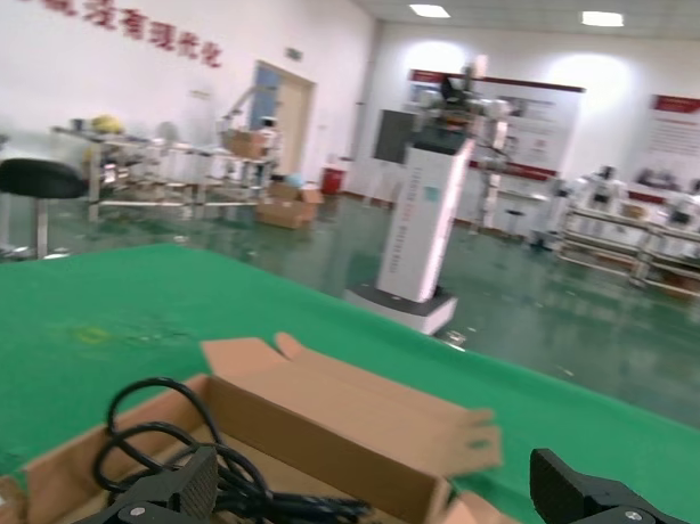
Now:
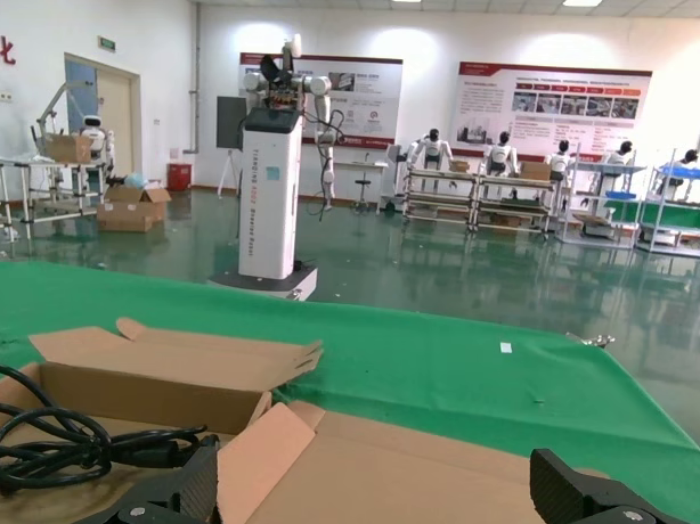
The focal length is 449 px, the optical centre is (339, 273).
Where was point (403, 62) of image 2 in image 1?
[585, 90]
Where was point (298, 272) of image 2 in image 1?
[437, 299]
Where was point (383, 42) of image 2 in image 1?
[566, 68]
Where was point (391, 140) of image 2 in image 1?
[555, 173]
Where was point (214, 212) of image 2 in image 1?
[359, 220]
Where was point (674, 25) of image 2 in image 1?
out of view
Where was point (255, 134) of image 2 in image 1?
[422, 153]
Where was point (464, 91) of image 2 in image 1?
[655, 128]
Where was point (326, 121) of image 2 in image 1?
[496, 147]
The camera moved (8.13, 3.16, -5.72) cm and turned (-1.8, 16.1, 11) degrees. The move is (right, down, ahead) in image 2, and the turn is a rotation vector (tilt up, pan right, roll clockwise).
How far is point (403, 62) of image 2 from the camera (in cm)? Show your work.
Match in image 1: (585, 90)
Lens distortion: small
With the camera's turn undone = (585, 90) rotated by (1.8, -16.1, -11) degrees = (406, 62)
Shift in x = 406 − 403 = 3 px, too small to triangulate
Depth ≈ 621.8 cm
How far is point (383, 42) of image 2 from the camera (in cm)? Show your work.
Match in image 1: (566, 68)
Lens distortion: small
With the camera's turn undone = (566, 68) rotated by (1.8, -16.1, -11) degrees = (387, 43)
Shift in x = 387 − 383 = 4 px, too small to triangulate
Depth ≈ 621.5 cm
